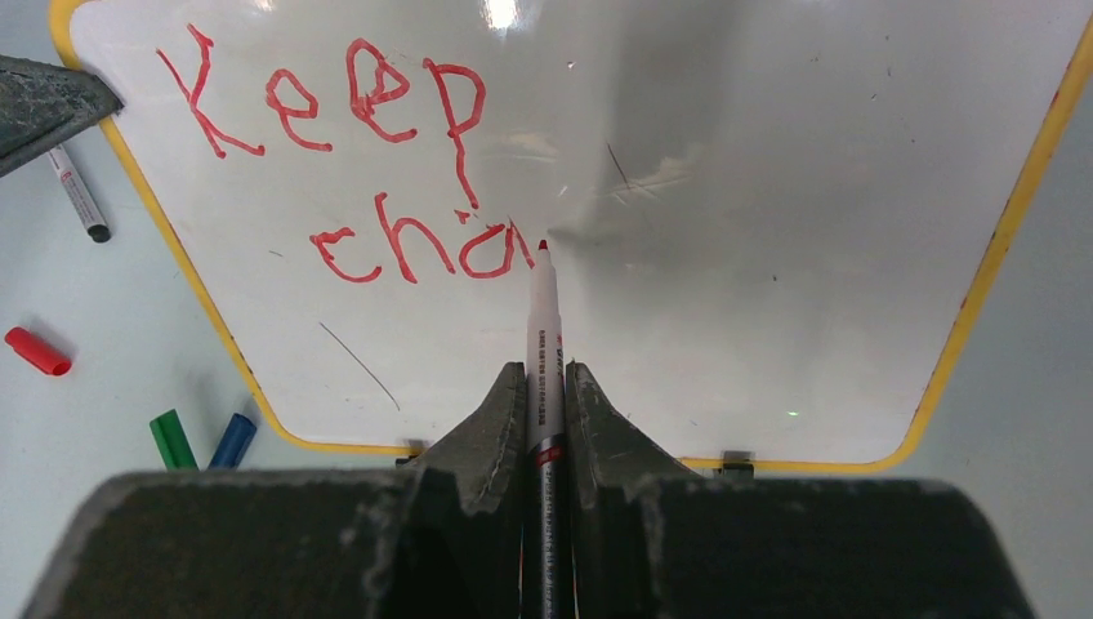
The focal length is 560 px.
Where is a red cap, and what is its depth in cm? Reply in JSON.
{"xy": [35, 351], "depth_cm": 33.2}
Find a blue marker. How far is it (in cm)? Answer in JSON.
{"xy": [237, 437], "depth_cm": 30.2}
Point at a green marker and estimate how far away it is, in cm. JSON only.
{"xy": [172, 444], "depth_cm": 28.9}
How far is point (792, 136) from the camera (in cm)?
16.4
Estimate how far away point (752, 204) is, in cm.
17.8
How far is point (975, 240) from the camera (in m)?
0.176
